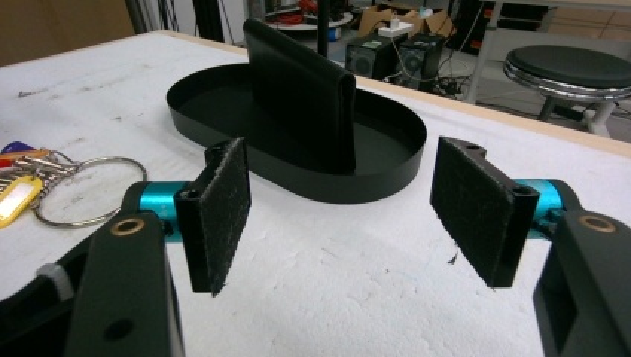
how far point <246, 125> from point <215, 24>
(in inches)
approximately 49.9in
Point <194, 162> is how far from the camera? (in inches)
approximately 12.1in
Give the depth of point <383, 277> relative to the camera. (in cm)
approximately 20.8cm
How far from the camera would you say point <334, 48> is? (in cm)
approximately 280.1cm
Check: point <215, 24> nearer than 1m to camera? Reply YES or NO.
NO
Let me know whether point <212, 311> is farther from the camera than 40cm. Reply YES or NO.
NO
